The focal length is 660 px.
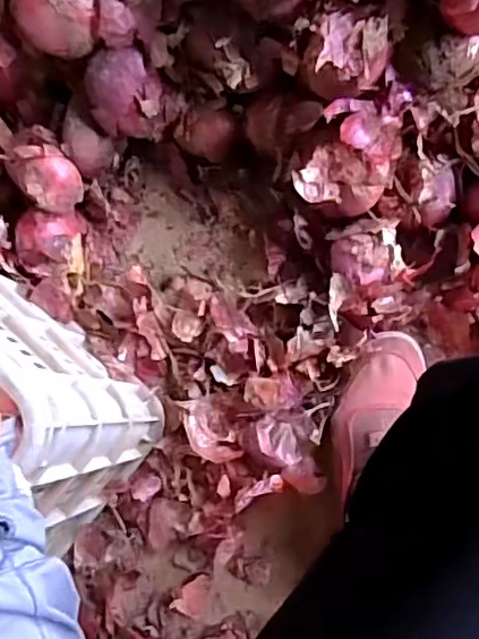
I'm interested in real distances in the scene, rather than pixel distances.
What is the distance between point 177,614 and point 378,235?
448 millimetres

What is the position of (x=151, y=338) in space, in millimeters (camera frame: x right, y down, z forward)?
(-96, 21, 731)

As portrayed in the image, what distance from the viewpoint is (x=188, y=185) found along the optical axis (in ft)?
2.453

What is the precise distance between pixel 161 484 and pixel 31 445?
0.281 metres

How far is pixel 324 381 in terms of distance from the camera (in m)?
0.681

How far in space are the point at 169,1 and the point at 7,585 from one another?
51.8 cm

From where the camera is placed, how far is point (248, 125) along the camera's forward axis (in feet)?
2.294

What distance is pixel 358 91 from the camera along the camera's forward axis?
1.969ft

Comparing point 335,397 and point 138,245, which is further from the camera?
point 138,245

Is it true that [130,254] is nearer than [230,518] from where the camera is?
No

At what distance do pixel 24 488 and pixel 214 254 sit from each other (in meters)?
0.420

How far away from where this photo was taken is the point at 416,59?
592mm

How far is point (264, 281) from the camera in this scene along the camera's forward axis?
2.378ft

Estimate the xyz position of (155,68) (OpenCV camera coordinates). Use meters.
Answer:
(-0.079, -0.238, 0.653)

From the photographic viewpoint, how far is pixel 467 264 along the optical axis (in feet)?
2.183

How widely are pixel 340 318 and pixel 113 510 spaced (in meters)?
0.319

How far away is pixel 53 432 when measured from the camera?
46.0cm

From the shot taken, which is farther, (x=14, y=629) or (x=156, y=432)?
(x=156, y=432)

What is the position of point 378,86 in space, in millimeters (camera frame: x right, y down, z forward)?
(126, -209, 603)

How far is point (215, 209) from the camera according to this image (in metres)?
0.741

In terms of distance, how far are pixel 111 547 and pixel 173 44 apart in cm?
51.5

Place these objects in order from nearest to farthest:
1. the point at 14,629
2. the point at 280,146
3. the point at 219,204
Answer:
the point at 14,629
the point at 280,146
the point at 219,204

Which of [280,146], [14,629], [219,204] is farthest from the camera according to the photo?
[219,204]
